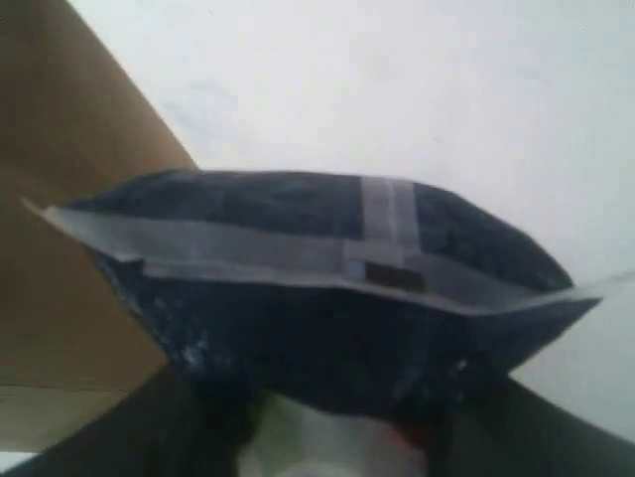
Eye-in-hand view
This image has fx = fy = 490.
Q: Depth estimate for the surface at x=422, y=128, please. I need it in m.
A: 0.468 meters
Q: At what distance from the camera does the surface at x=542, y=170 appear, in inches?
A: 17.1 inches
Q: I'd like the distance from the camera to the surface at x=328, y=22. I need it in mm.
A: 545 millimeters
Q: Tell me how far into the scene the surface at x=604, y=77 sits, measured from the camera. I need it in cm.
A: 47.2 centimeters
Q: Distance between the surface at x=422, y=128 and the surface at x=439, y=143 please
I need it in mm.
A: 23 millimeters
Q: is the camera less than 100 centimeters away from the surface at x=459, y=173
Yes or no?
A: yes
